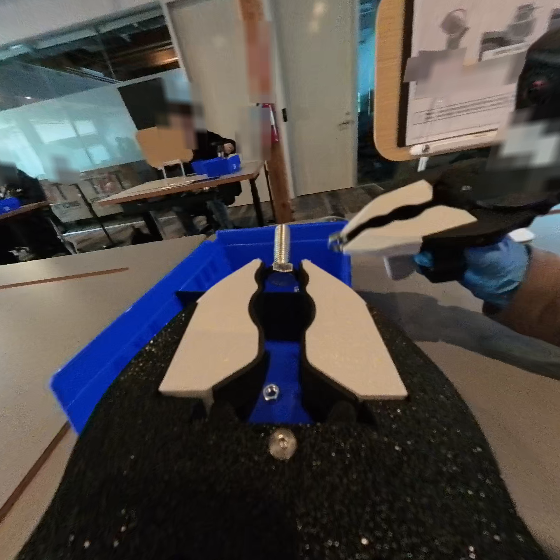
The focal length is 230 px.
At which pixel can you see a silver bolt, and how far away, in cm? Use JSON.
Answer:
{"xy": [281, 242], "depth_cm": 13.5}

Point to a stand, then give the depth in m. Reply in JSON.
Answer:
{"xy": [390, 91], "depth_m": 0.378}

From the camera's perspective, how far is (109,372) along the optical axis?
20.2 cm

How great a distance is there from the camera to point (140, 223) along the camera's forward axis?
3939mm

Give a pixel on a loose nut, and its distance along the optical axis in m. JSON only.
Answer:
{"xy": [271, 395], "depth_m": 0.239}

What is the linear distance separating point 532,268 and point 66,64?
5.082 m

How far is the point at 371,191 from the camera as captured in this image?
339.6 cm

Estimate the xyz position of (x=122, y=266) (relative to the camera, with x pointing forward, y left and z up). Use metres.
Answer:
(0.593, 0.398, 0.034)

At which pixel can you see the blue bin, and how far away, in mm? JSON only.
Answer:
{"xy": [151, 315], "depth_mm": 241}

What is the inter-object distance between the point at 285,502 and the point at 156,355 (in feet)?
0.172

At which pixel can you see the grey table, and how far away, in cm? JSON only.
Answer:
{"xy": [75, 318], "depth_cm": 42.5}

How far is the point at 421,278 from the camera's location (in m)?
0.362

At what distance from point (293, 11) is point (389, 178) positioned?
2380mm

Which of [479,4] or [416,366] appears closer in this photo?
[416,366]

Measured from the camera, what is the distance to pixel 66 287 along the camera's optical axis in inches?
21.37

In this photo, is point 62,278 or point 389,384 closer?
point 389,384

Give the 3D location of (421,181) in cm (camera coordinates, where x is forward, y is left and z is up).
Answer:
(20.8, -12.5, 8.7)

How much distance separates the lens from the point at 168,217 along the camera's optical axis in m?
3.703

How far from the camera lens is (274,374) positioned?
0.851ft

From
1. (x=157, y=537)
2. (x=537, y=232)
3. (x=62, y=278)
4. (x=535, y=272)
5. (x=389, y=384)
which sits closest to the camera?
(x=157, y=537)

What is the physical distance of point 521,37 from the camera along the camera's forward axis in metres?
0.338

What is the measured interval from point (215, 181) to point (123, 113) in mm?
3042
